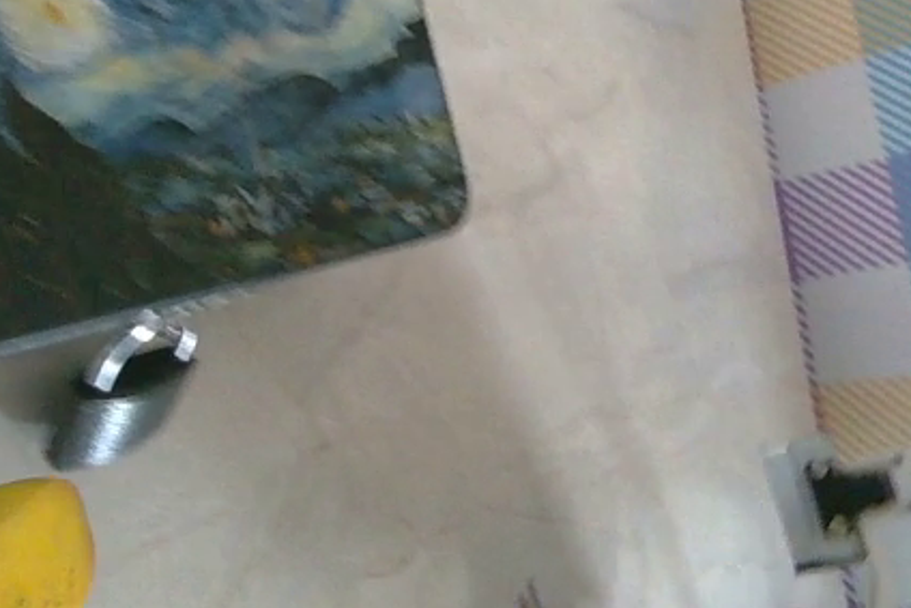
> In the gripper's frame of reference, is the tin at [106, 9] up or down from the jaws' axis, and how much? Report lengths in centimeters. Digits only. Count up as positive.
3.4
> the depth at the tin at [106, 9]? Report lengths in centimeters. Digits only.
16.7
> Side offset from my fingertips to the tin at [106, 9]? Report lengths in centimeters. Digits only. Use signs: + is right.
-7.9
